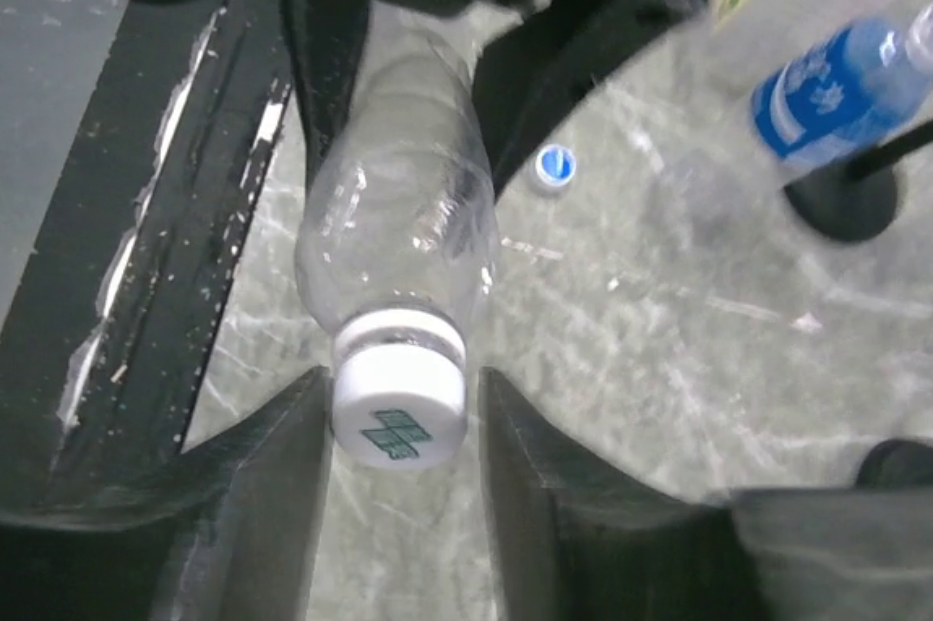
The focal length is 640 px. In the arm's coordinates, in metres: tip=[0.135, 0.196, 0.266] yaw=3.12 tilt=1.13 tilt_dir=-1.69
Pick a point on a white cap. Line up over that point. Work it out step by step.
White cap: pixel (401, 393)
Where the gripper would land: (402, 387)
Gap right in the picture ≈ -0.003 m
Gap up in the picture ≈ -0.003 m
Picture right, in the arm's axes = (cos(yaw), sin(yaw)) = (cos(3.12), sin(3.12)) = (-1.000, 0.022)
Picture up, in the arm's axes = (-sin(yaw), cos(yaw)) = (-0.022, -1.000)
Move = gap right × picture right + gap up × picture up = -0.003 × (-1.000, 0.022) + (-0.003) × (-0.022, -1.000) = (0.003, 0.003) m
Target = tip + move = (0.135, 0.196) + (0.003, 0.003) = (0.138, 0.199) m
Distance to move = √(0.003² + 0.003²) = 0.004 m
Lined up before moving (within 0.02 m)? 0.004 < 0.02, so yes
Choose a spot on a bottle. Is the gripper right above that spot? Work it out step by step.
Bottle: pixel (398, 234)
Where the gripper would land: (402, 387)
Gap right in the picture ≈ -0.002 m
Gap up in the picture ≈ 0.036 m
Picture right, in the arm's axes = (cos(yaw), sin(yaw)) = (cos(3.12), sin(3.12)) = (-1.000, 0.022)
Picture up, in the arm's axes = (-sin(yaw), cos(yaw)) = (-0.022, -1.000)
Move = gap right × picture right + gap up × picture up = -0.002 × (-1.000, 0.022) + 0.036 × (-0.022, -1.000) = (0.001, -0.036) m
Target = tip + move = (0.135, 0.196) + (0.001, -0.036) = (0.136, 0.160) m
Distance to move = √(0.001² + (-0.036)²) = 0.036 m
Lined up (within 0.02 m)? 0.036 ≥ 0.02, so no
